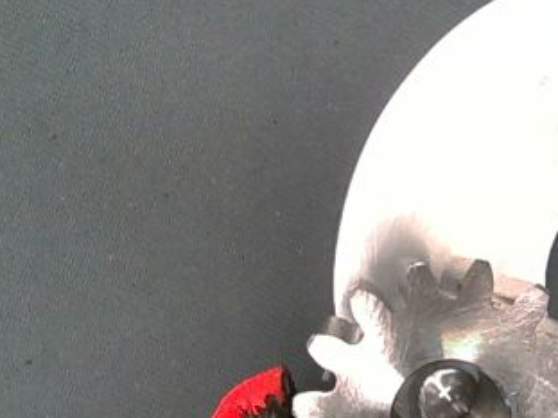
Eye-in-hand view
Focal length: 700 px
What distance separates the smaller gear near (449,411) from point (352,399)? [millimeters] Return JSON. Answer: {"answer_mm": 14}
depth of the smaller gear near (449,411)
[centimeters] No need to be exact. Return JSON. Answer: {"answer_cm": 9}
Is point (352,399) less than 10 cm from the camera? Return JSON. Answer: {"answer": true}
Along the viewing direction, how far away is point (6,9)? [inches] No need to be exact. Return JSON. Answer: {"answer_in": 6}
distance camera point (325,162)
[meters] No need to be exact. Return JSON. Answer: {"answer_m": 0.15}
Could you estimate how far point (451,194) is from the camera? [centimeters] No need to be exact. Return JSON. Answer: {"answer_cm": 14}
